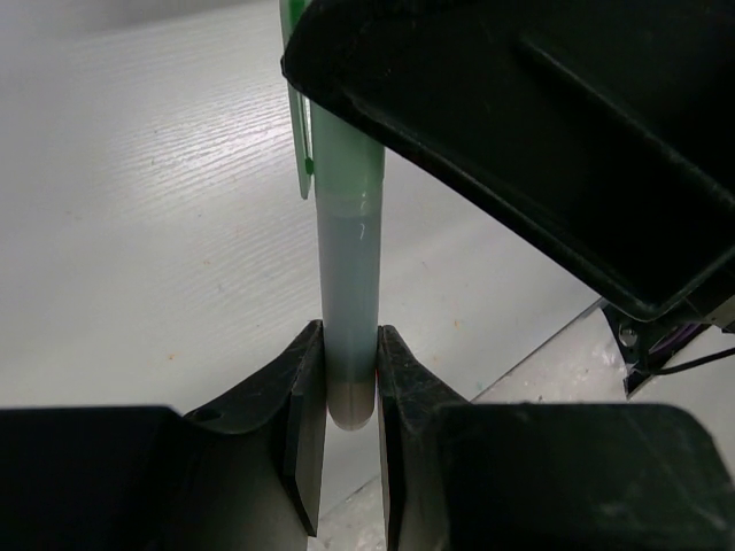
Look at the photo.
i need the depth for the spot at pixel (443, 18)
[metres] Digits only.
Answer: 0.07
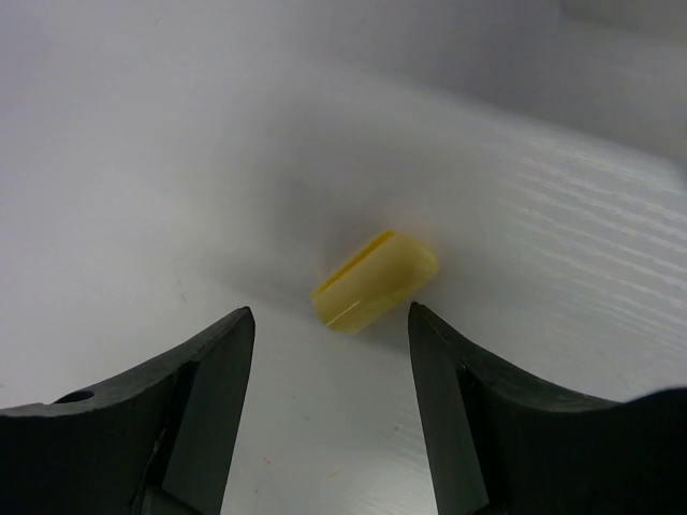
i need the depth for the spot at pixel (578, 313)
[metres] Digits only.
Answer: 0.14
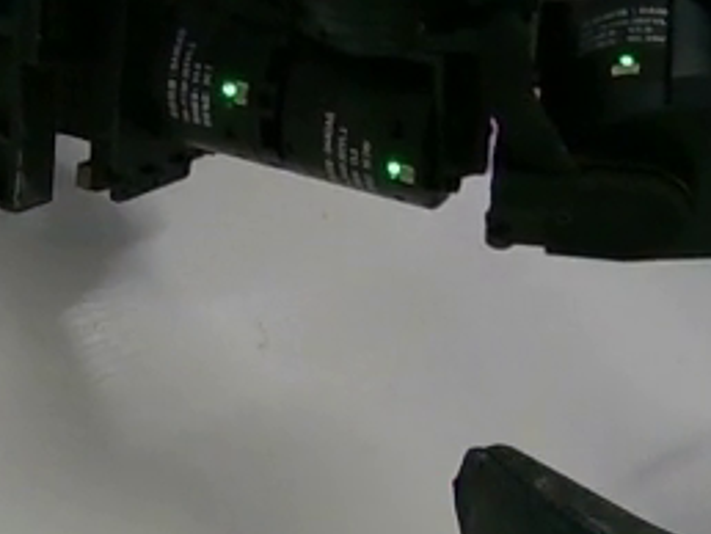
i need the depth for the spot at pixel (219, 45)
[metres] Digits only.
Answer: 0.34
